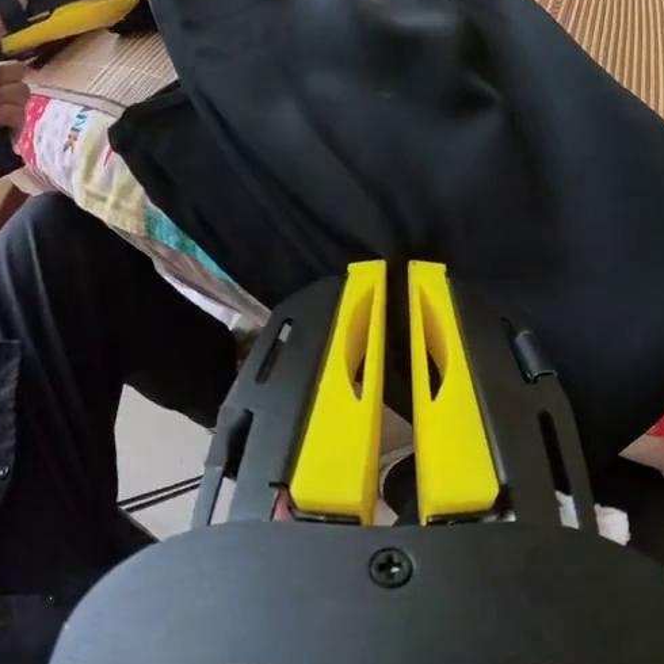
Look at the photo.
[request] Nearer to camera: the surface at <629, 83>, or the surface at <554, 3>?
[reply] the surface at <629, 83>
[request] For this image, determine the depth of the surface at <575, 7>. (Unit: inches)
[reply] approximately 9.8 inches
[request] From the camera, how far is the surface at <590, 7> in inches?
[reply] approximately 9.7 inches
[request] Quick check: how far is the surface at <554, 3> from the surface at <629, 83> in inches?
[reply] approximately 5.4 inches
